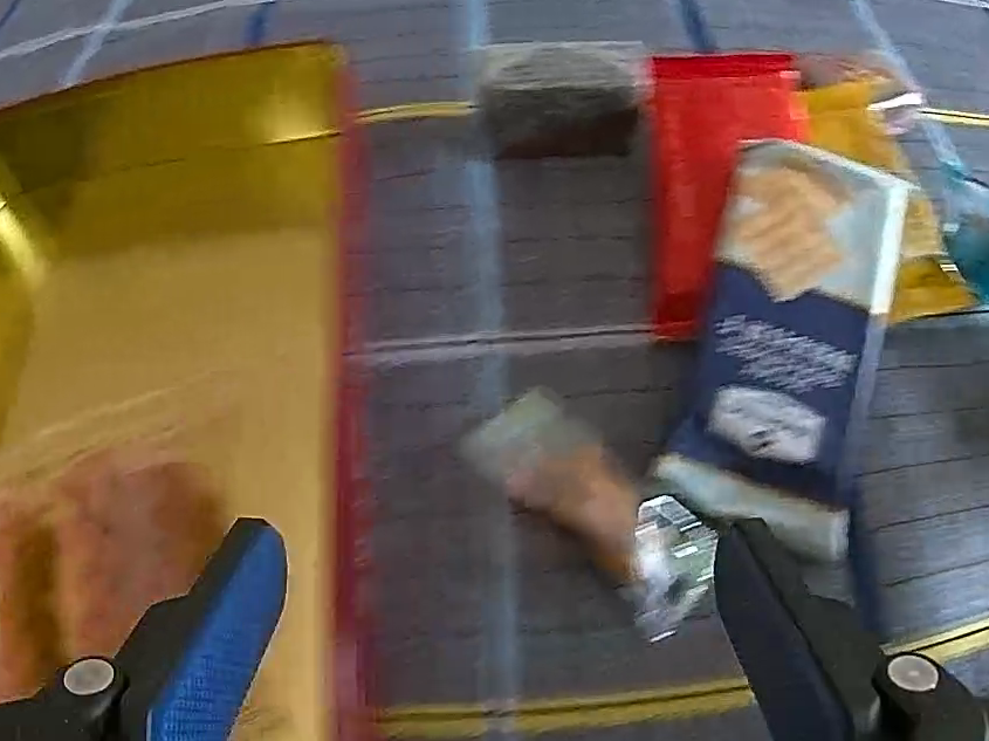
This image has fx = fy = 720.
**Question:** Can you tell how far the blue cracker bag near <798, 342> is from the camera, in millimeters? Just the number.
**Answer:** 189

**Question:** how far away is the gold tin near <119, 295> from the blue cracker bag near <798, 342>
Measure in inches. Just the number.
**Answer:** 8.9

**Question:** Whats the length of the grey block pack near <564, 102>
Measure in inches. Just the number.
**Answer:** 2.3

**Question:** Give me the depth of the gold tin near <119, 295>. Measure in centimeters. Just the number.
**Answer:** 23.4

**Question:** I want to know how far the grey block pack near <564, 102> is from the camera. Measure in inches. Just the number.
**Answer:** 9.5

